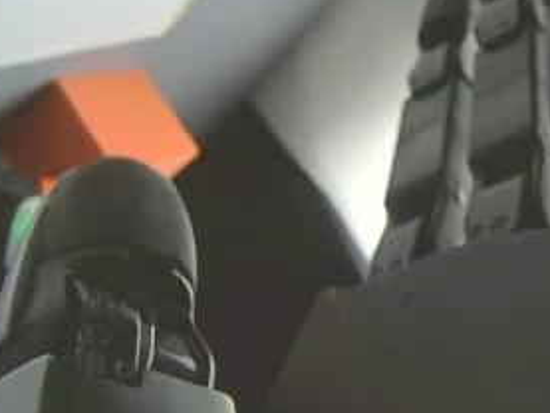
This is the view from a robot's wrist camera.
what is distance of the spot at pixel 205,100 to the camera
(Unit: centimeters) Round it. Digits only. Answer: 47
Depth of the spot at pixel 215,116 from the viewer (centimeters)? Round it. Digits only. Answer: 52
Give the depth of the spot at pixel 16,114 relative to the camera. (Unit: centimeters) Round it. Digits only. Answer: 33
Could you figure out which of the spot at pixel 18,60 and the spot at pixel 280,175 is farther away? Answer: spot at pixel 280,175
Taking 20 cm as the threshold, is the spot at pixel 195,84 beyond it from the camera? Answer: yes
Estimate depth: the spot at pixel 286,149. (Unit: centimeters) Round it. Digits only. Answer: 51
